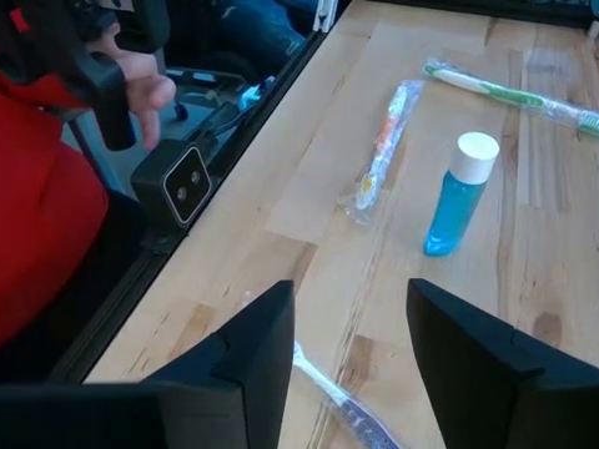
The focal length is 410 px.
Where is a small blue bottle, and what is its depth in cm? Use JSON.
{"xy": [469, 164], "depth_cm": 21.9}
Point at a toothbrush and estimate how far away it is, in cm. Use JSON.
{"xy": [594, 124], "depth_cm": 36.1}
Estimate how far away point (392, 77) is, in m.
0.43
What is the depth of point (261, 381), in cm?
6.8
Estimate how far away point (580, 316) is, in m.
0.25
